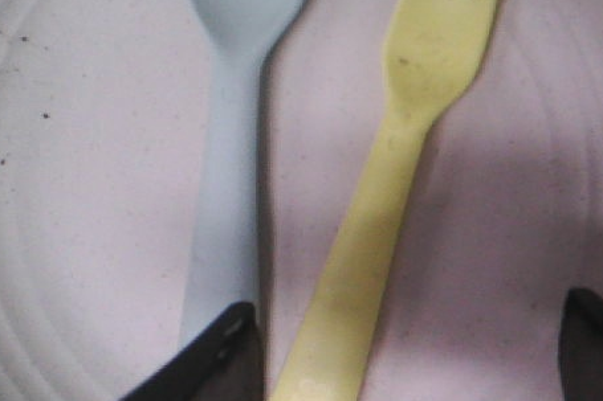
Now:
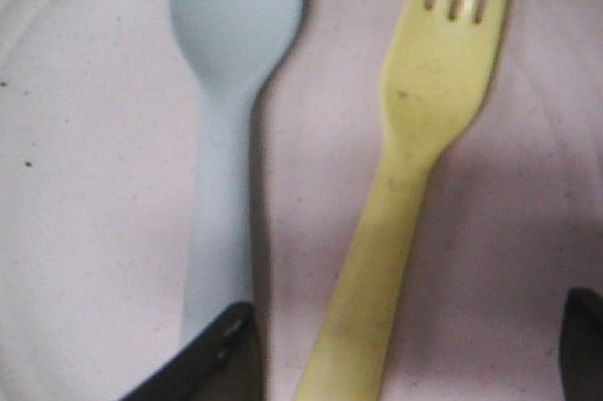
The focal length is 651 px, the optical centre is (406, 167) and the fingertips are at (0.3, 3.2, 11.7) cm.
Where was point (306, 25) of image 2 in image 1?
out of view
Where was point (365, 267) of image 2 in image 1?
[362, 224]
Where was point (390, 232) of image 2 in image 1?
[387, 189]
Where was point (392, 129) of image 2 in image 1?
[393, 92]
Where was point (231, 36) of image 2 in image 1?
out of view
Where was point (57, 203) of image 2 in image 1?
[72, 153]
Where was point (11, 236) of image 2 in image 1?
[27, 184]
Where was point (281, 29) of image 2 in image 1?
out of view
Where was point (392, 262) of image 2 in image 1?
[388, 220]
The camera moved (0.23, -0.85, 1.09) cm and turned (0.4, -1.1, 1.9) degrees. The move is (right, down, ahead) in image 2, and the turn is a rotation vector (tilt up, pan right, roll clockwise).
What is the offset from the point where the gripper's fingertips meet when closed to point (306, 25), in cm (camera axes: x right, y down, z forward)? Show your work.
Match in image 1: out of view, so can't triangulate
Depth ≈ 15.9 cm
Right of the camera = (x - centre x) · depth / focal length = (306 - 406) · 15.9 / 651 = -2.4 cm
Down from the camera = (y - centre y) · depth / focal length = (25 - 167) · 15.9 / 651 = -3.5 cm
From the fingertips = (right, down, depth) - fingertips = (-2.4, -3.5, 15.9) - (0.3, 3.2, 11.7) = (-2.7, -6.7, 4.2) cm
Would closing now pinch that exact spot? no
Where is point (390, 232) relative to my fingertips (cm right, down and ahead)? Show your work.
Match in image 1: (387, 189)
Lens distortion: small
Corrected for the turn = (387, 189) rotated by (-0.4, 1.1, -1.9) degrees = (400, 194)
Shift in y = 194 - 232 = -38 px
Pixels from centre = 194 - 167 = 27 px
Depth = (focal length · move down - pixels from centre · move ahead) / shift = (651 · (-0.85) - 27 · 1.09) / (-38) = (-553.35 - 29.43) / (-38) = -582.78 / (-38) = 15.3 cm
Right of the camera = (x - centre x) · depth / focal length = (390 - 406) · 15.3 / 651 = -0.4 cm
Down from the camera = (y - centre y) · depth / focal length = (232 - 167) · 15.3 / 651 = 1.5 cm
From the fingertips = (right, down, depth) - fingertips = (-0.4, 1.5, 15.3) - (0.3, 3.2, 11.7) = (-0.7, -1.7, 3.6) cm
Would closing now pinch that exact spot? no
